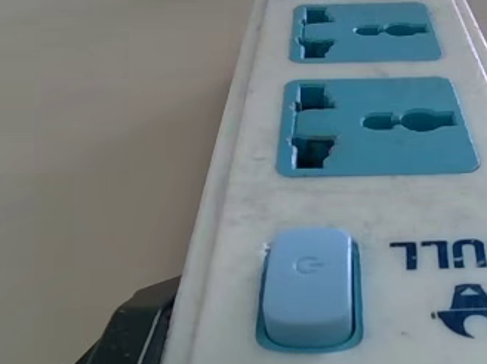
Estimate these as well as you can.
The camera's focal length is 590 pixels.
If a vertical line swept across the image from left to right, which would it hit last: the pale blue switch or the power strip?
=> the power strip
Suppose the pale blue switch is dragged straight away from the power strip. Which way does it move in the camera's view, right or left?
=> left
